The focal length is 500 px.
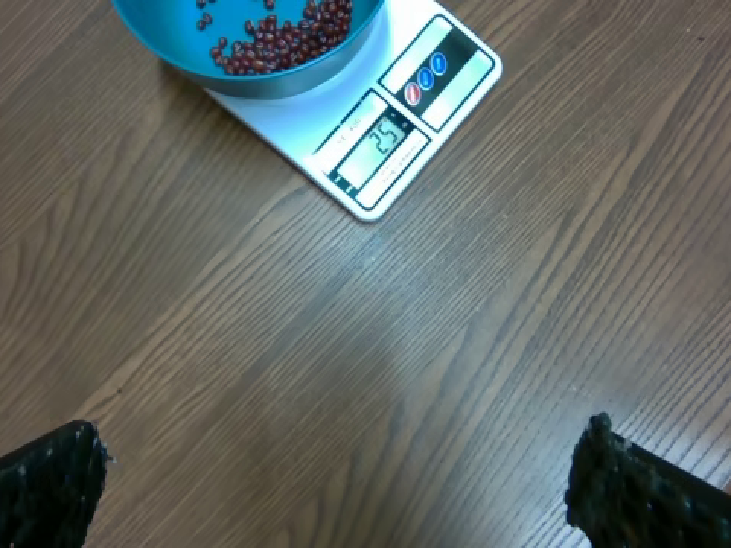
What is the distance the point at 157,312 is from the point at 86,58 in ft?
0.674

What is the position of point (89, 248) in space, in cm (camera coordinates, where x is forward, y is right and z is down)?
(35.1, -20.2, -1.8)

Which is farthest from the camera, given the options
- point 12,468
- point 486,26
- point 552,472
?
point 486,26

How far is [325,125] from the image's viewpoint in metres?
0.340

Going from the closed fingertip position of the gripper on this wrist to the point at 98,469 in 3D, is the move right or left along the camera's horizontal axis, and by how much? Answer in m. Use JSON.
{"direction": "left", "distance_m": 0.047}

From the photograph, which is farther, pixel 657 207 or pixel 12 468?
pixel 657 207

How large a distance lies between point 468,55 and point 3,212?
0.358 m

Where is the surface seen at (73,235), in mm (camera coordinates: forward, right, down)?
(352, -214, -29)

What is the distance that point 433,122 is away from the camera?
13.63 inches

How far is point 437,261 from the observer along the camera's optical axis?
13.79 inches

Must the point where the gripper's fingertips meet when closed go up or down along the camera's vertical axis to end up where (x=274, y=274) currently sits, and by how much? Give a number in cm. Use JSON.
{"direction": "up", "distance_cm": 3.3}

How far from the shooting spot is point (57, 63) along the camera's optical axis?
36.8 cm

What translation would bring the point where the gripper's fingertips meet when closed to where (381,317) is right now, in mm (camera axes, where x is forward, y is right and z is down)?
(251, 16, -4)

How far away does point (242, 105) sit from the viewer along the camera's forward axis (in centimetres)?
34.1

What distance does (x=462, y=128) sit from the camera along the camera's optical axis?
1.185ft

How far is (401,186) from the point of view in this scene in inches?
13.48

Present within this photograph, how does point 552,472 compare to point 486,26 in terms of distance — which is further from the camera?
point 486,26

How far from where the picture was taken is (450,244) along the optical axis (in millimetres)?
352

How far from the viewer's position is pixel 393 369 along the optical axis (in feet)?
1.121

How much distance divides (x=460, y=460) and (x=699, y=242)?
225mm

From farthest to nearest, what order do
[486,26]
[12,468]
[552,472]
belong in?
[486,26], [552,472], [12,468]

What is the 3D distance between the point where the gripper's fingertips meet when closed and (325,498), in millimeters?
265

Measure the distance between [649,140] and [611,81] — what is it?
0.051 m

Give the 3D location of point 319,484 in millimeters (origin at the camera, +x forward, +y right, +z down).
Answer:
(333, -32, 143)

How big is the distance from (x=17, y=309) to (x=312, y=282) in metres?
0.216

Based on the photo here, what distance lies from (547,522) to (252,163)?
32.0 cm

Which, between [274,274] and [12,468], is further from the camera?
[274,274]
